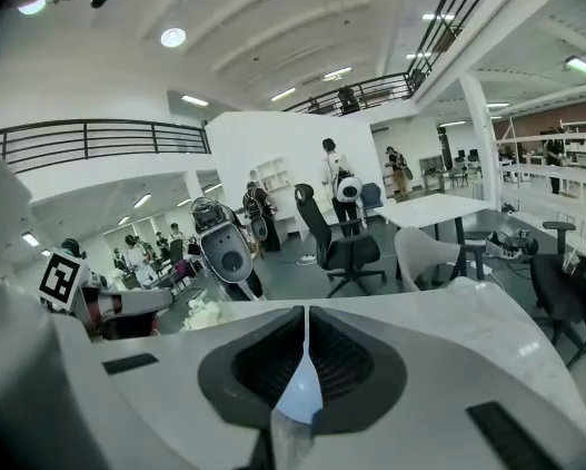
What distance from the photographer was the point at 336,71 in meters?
5.017

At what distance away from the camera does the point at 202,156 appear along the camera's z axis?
392.1 centimetres

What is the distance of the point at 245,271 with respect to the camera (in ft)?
3.981

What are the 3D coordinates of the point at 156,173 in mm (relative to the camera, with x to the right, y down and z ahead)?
(-2865, -1234, 2867)

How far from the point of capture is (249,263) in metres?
1.225

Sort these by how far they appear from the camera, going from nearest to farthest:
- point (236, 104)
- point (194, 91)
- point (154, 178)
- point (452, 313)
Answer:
point (452, 313), point (154, 178), point (194, 91), point (236, 104)

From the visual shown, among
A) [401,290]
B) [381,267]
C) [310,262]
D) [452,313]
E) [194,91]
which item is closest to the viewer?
[452,313]

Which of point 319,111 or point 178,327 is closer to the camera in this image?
point 178,327

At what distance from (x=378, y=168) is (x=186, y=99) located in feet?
20.645

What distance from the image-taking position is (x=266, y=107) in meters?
6.666

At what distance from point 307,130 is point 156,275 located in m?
4.099

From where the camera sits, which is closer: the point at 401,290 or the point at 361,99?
the point at 401,290

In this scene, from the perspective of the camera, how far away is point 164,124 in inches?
118.12

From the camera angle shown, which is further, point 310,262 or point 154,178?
point 154,178

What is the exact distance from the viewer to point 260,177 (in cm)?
376.1

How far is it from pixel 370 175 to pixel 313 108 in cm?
326.4

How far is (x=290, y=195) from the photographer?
370.7cm

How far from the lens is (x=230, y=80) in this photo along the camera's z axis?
4.789m

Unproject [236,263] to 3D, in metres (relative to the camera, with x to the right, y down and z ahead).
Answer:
(-0.420, 0.211, 1.217)

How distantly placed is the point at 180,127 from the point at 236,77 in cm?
342.3

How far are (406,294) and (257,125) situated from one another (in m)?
4.174

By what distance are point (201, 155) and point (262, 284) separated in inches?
146.88

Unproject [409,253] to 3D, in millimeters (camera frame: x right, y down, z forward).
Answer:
(528, 89, 660)
